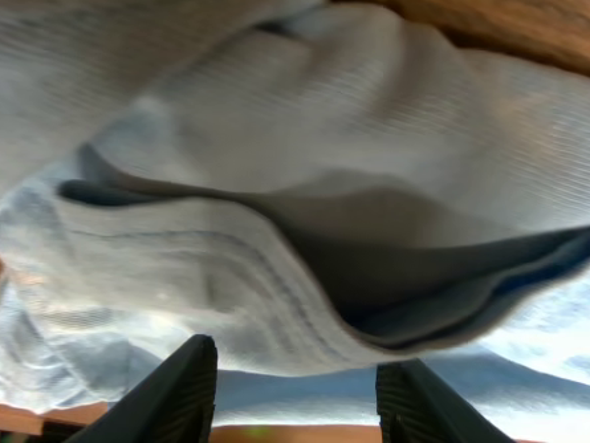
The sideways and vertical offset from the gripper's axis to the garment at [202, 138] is 2 cm left and 5 cm up.
